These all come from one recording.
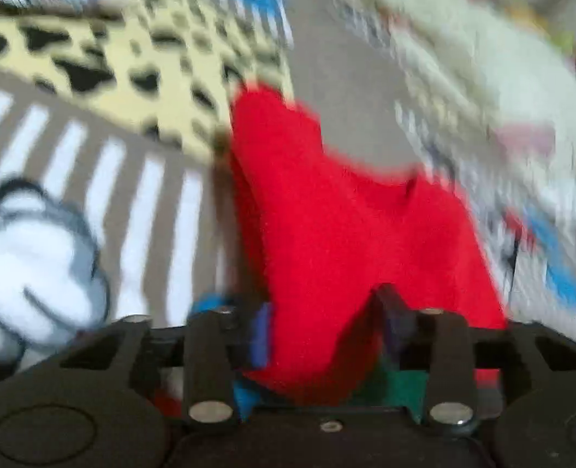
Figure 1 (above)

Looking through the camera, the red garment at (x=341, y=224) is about 0.171 metres away.
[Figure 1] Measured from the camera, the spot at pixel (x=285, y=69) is 0.383 metres away.
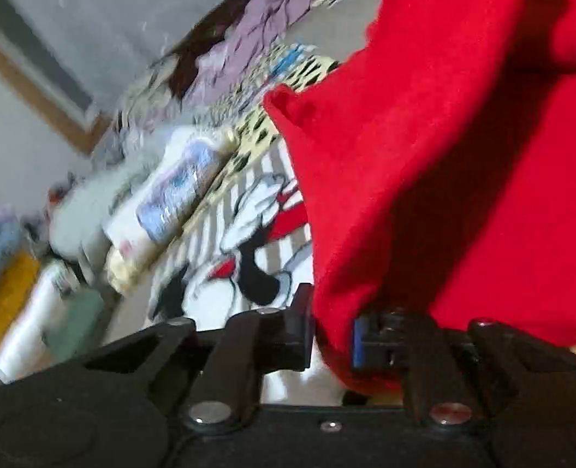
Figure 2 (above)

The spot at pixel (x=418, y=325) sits 0.097 metres from the camera.
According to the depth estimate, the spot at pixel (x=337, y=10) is 0.721 metres from the camera.
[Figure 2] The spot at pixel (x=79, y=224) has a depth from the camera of 0.867 metres.
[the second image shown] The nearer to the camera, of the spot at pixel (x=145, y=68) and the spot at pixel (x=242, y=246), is the spot at pixel (x=242, y=246).
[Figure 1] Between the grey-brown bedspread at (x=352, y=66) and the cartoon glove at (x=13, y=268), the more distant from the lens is the grey-brown bedspread.
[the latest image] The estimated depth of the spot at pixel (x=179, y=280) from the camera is 0.374 metres.
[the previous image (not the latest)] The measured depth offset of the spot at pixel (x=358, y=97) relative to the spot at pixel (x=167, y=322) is 0.296 metres.
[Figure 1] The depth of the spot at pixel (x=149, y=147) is 0.213 metres.
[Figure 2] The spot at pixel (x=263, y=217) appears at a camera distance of 0.303 metres.
